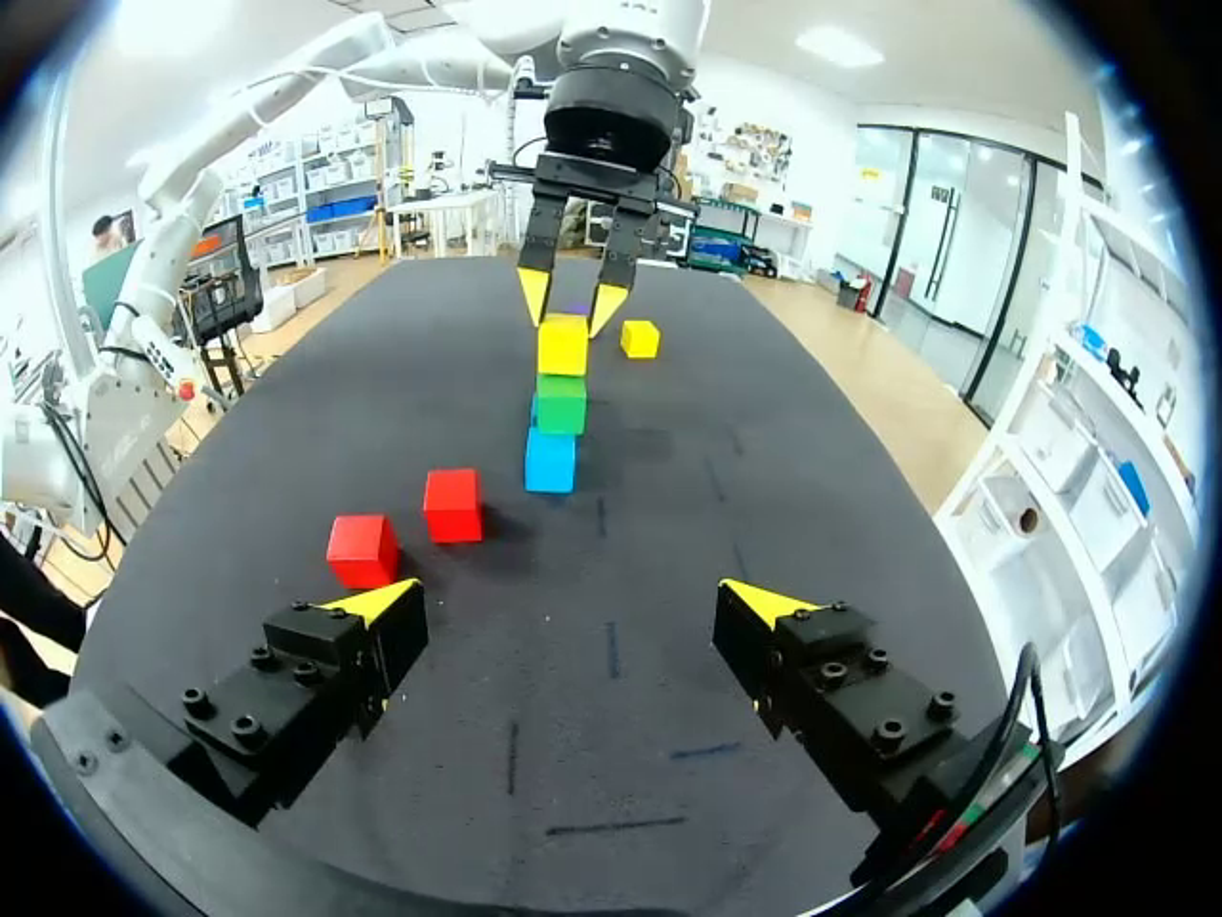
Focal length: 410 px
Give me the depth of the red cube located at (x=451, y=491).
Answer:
214 mm
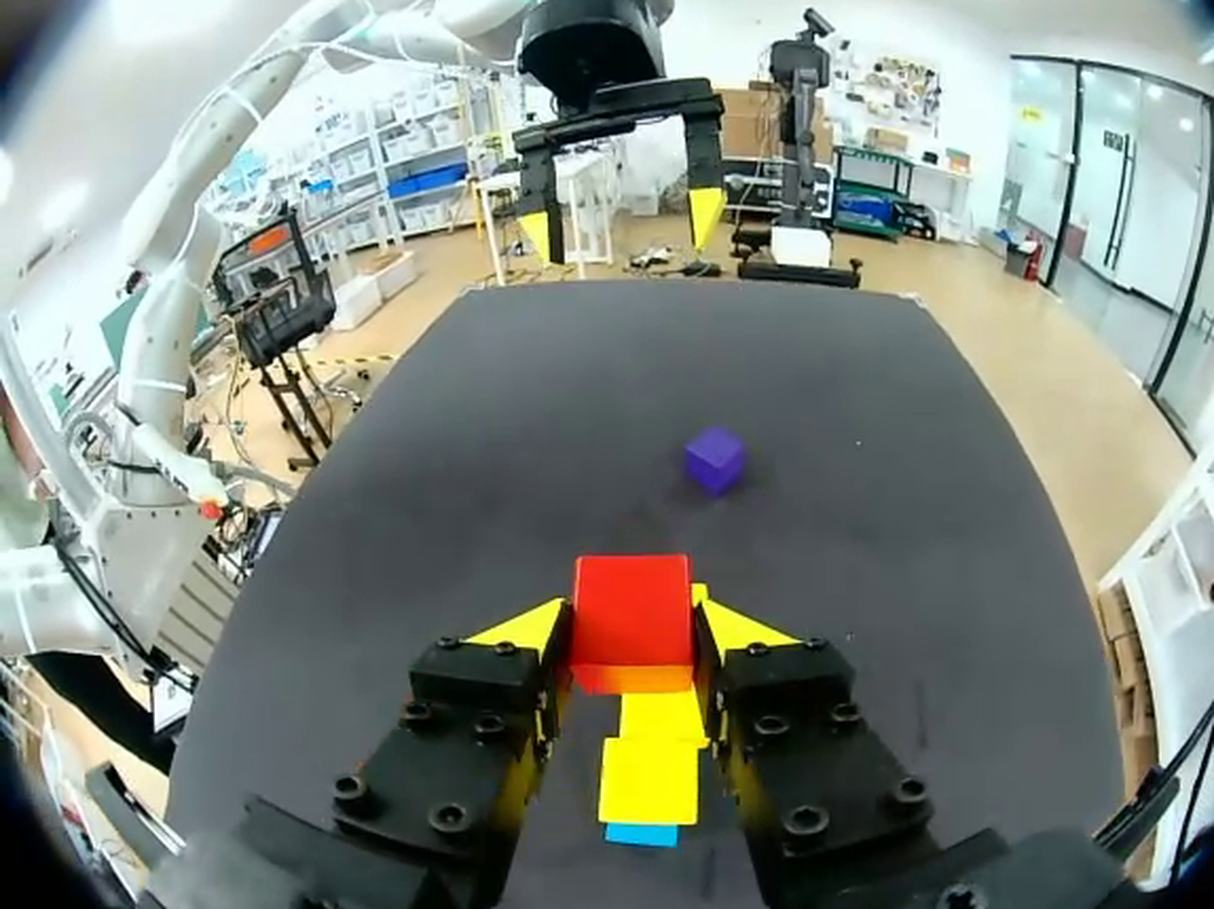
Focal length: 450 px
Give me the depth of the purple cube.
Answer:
301 mm
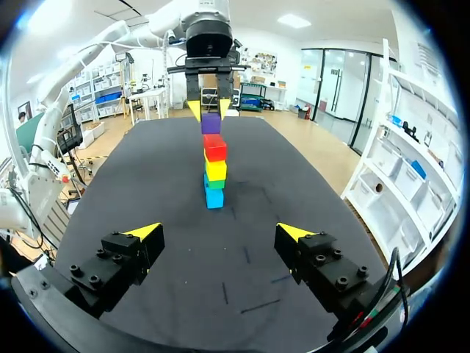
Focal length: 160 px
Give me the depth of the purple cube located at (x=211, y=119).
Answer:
241 mm
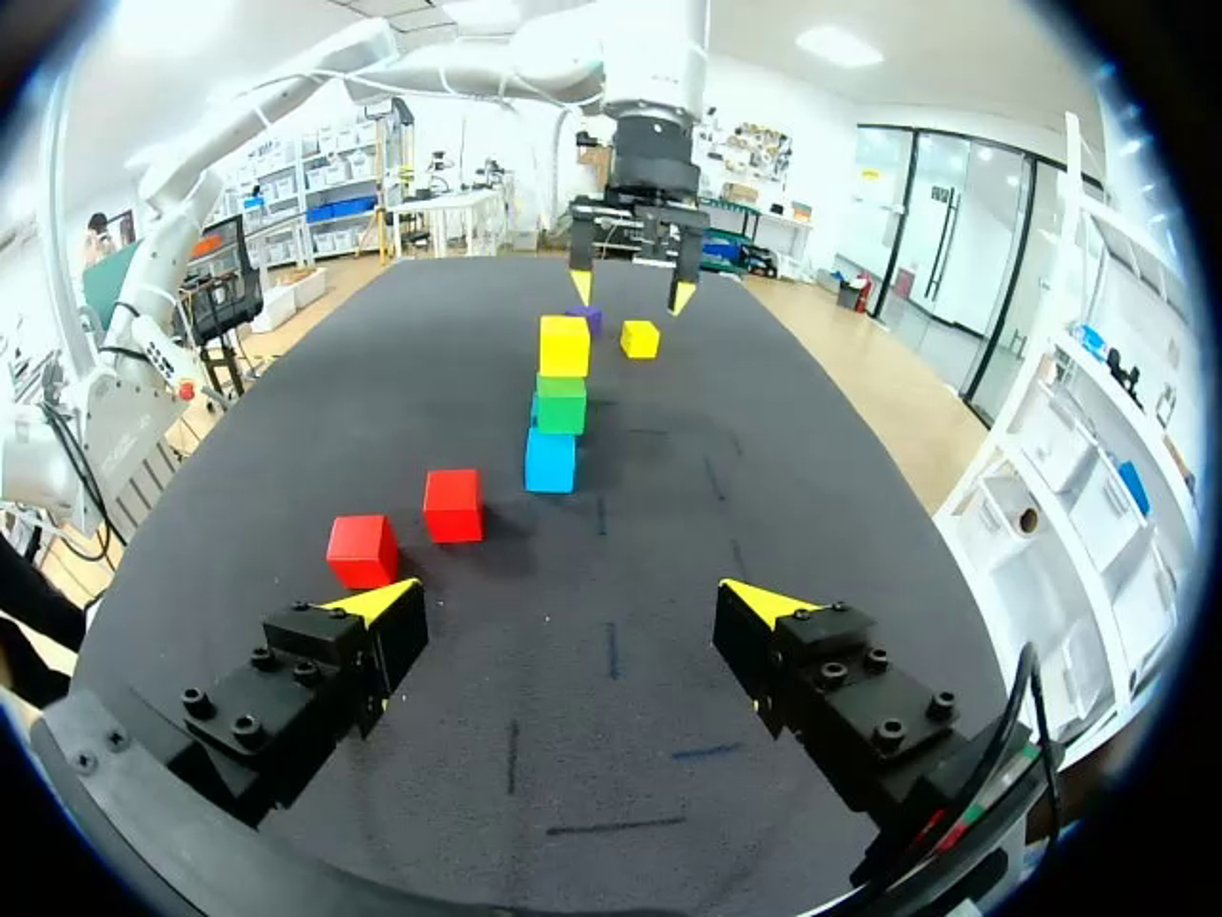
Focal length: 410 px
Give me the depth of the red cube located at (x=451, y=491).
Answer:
214 mm
